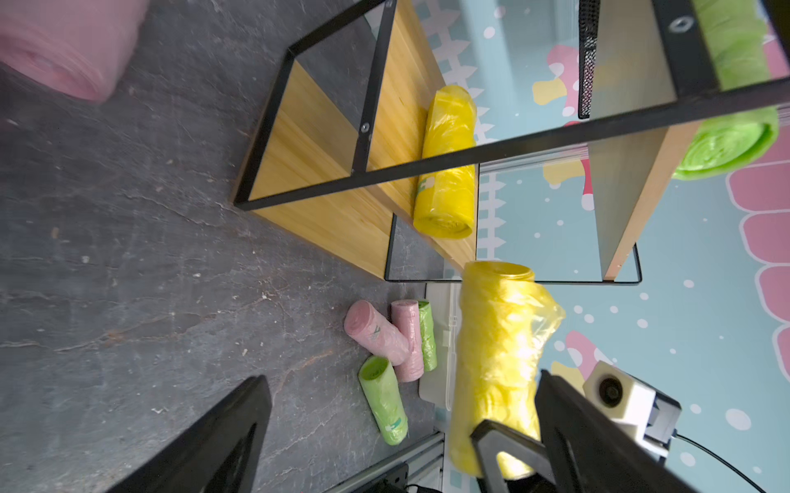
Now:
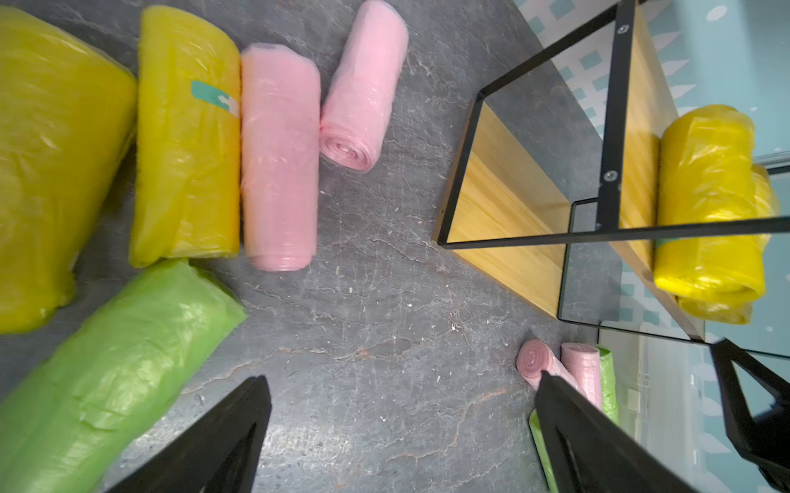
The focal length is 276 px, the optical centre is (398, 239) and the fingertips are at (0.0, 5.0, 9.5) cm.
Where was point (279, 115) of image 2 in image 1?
out of view
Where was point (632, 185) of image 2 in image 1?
[388, 140]
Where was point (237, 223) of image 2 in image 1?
out of view
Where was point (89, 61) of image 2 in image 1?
out of view
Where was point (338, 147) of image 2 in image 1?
[31, 58]
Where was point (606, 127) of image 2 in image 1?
[369, 87]
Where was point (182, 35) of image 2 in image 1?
out of view
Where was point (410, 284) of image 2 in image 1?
[197, 251]
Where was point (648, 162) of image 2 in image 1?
[412, 127]
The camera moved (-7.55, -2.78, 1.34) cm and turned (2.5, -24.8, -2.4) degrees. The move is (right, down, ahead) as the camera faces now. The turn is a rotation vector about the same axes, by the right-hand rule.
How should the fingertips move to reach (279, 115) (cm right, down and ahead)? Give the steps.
Same point in image 1: out of view, so can't triangulate
Depth by eye: about 18.3 cm
Right of the camera: about -7.9 cm
Down from the camera: about -7.7 cm
From the fingertips = (right, down, depth) - fingertips = (-7.9, -7.7, 18.3) - (0.0, 5.0, 9.5) = (-7.9, -12.7, 8.8) cm
Between the fingers? no
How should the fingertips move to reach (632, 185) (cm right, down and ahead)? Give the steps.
Same point in image 1: (388, 140)
Lens distortion: small
With the camera's turn undone = (388, 140) rotated by (-2.5, 24.8, 2.4) degrees = (517, 148)
Shift in x = 517 - 632 = -115 px
Pixels from centre = 517 - 398 = 119 px
Depth = (focal length * move right - pixels from centre * move ahead) / shift = (276 * (-7.55) - 119 * 1.34) / (-115) = (-2083.8 - 159.46) / (-115) = -2243.26 / (-115) = 19.5 cm
Right of the camera: about 16.6 cm
Down from the camera: about -3.5 cm
From the fingertips = (right, down, depth) - fingertips = (16.6, -3.5, 19.5) - (0.0, 5.0, 9.5) = (16.6, -8.5, 10.0) cm
Between the fingers? no
